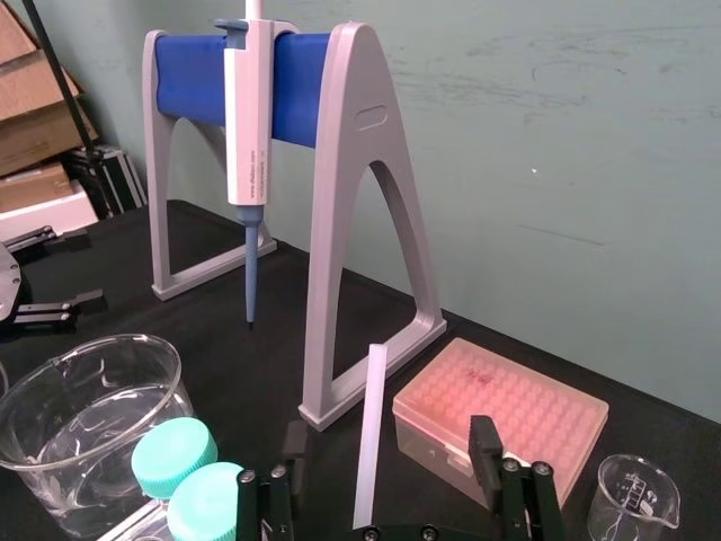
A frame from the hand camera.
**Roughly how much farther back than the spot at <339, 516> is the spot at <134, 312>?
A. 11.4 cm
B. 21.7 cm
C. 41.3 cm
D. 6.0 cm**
B. 21.7 cm

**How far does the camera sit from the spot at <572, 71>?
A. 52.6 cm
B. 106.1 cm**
A. 52.6 cm

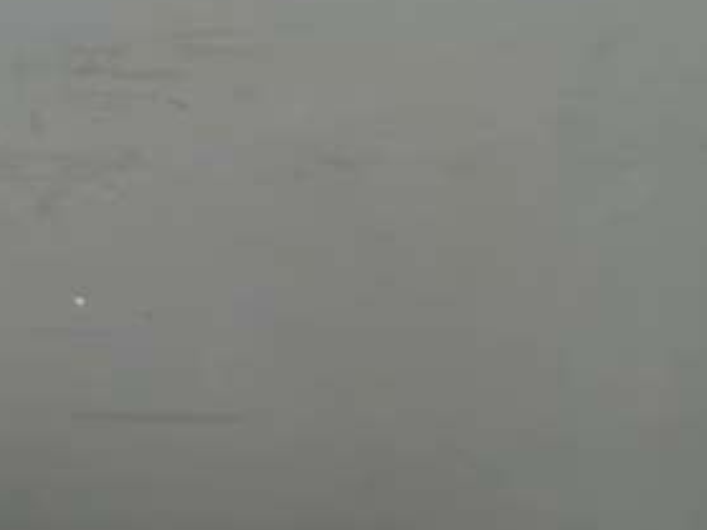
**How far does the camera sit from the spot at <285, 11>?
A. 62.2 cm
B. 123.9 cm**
A. 62.2 cm

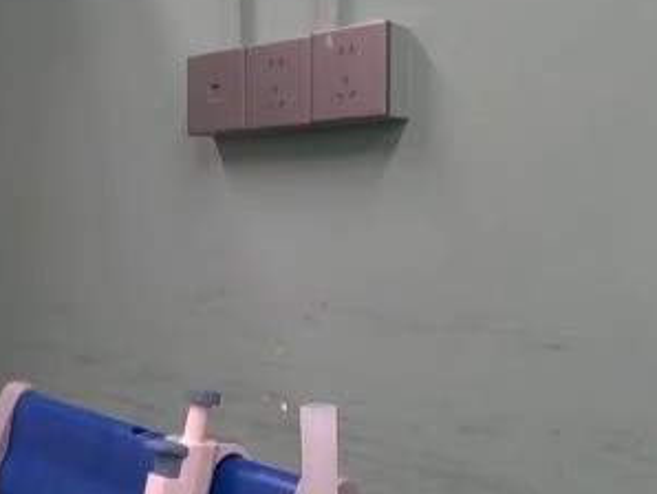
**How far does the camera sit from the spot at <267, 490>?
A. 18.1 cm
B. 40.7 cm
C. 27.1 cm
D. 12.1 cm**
B. 40.7 cm

